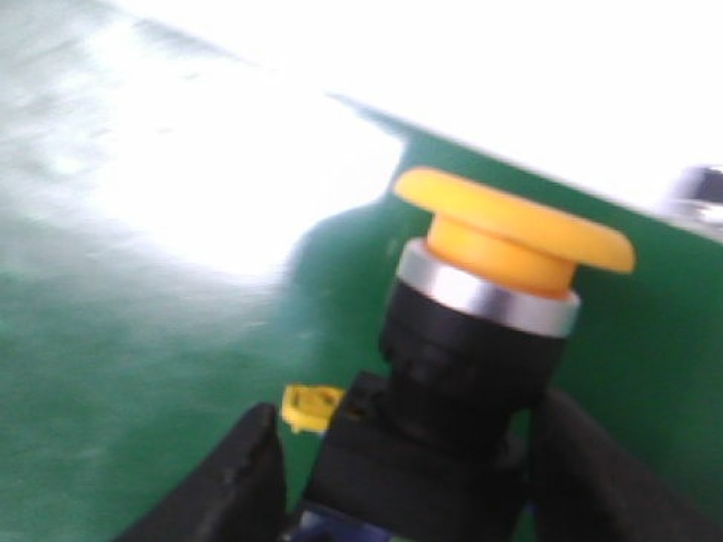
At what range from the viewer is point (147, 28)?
19.8 centimetres

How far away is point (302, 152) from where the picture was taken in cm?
19.9

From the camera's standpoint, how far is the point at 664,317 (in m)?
0.200

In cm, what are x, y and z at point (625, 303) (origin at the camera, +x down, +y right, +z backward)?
(0.9, 7.3, -19.9)

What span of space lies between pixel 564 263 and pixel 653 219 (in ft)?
0.345

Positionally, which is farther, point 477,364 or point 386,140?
point 386,140

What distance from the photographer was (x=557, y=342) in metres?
0.108

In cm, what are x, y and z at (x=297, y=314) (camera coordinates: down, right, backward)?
(1.2, -1.7, -20.0)

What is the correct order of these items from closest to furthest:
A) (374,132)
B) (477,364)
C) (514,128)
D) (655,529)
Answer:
(655,529) → (477,364) → (374,132) → (514,128)

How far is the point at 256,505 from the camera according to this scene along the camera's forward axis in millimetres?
84

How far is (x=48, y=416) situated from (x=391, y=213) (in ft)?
0.347

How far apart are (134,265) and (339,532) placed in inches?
4.82

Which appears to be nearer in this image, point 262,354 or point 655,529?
point 655,529

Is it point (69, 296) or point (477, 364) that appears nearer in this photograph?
point (477, 364)

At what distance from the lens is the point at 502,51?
270 mm

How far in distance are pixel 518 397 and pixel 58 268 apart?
14.1 cm

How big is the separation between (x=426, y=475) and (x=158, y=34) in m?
0.147

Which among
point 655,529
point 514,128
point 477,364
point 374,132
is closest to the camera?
point 655,529

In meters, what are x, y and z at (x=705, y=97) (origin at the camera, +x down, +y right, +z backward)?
(-0.066, 0.130, -0.271)

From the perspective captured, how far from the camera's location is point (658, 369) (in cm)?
20.0

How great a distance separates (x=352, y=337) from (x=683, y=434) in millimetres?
96

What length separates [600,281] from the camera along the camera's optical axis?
0.199 m

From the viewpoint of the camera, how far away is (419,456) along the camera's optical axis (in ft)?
0.334
